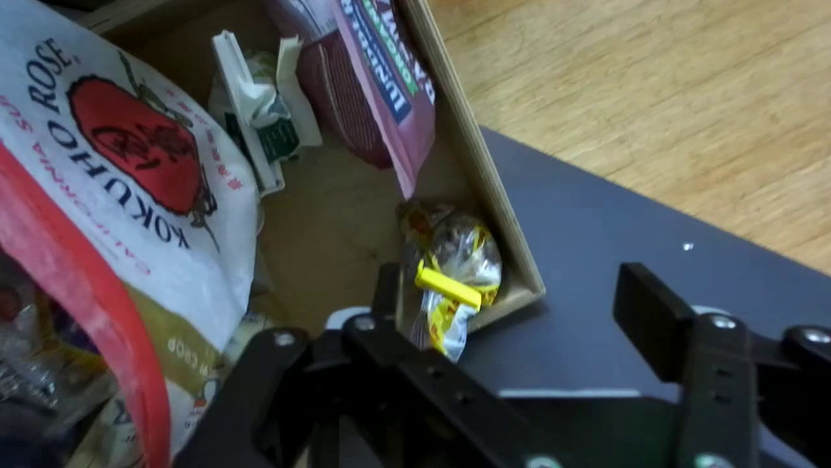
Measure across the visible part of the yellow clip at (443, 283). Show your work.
Actual size ≈ 5.5 cm
Edge pixels: (416, 272), (481, 300)
Size in the image = √((481 − 416)² + (300 − 272)²) = 71 px
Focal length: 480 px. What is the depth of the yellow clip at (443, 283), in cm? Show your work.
Distance from the camera = focal length × actual size / size in the image = 480 × 5.5 / 71 = 37.2 cm
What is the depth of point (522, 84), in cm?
129.5
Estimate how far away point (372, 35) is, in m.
0.24
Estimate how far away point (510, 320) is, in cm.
41.9
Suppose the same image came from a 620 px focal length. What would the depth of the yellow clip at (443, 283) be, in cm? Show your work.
Distance from the camera = focal length × actual size / size in the image = 620 × 5.5 / 71 = 48.0 cm
